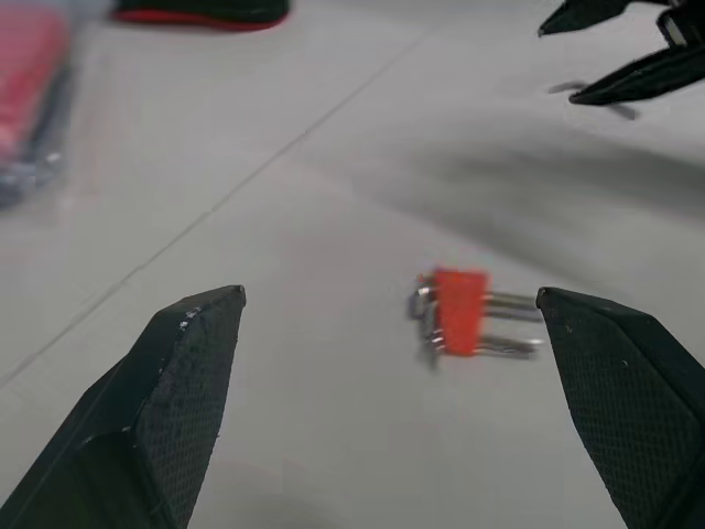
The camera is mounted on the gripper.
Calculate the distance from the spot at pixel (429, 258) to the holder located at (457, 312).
0.039 meters.

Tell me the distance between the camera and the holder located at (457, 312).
0.208 meters.

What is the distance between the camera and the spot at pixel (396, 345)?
0.200 meters.

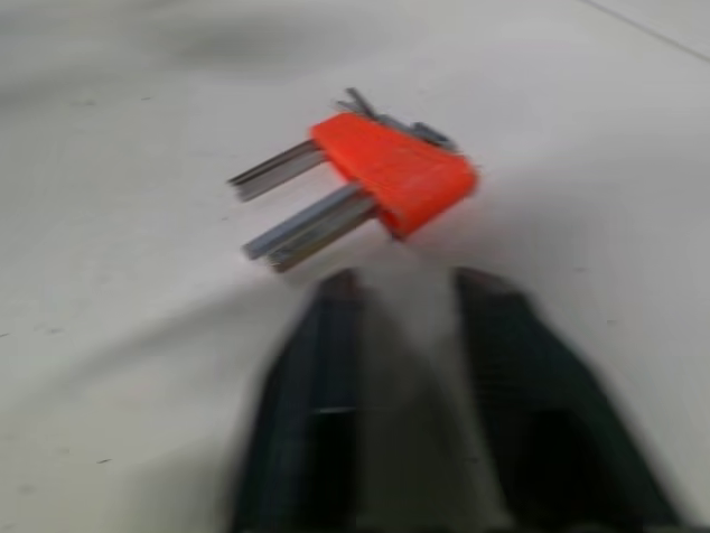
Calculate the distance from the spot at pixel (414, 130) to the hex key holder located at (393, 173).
0.034 meters.

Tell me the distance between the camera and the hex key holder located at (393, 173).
0.113 meters.

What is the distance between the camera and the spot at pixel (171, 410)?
0.092 meters.

